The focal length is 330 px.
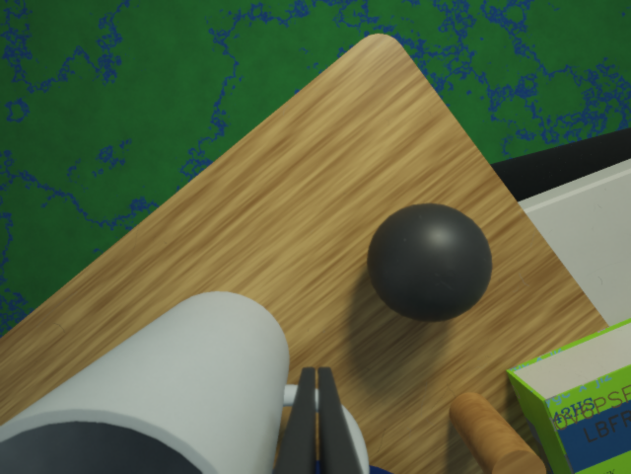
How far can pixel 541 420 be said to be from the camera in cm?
17.3

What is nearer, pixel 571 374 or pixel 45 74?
pixel 571 374

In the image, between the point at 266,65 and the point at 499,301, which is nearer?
the point at 499,301

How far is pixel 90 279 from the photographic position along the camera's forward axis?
18.8 cm

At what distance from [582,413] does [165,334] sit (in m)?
0.198

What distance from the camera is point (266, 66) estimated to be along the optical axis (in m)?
0.774

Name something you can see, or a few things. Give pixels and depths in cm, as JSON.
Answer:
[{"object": "ball", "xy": [429, 263], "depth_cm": 13.2}, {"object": "cylinder", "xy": [492, 437], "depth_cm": 15.8}, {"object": "mug", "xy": [171, 396], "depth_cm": 8.9}]

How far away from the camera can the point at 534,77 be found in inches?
30.62

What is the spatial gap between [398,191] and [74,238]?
0.892 meters

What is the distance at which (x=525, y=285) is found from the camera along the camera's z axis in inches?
7.45

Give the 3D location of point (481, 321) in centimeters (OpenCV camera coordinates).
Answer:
(9.7, 4.9, 19.1)

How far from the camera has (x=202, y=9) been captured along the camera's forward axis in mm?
763

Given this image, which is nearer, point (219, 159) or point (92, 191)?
point (219, 159)

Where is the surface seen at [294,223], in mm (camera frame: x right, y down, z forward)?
(-12, -8, 186)

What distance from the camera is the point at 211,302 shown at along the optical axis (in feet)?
0.547

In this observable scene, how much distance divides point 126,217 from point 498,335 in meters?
0.840

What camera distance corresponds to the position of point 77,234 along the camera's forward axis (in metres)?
0.805

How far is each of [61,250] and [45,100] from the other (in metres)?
0.358
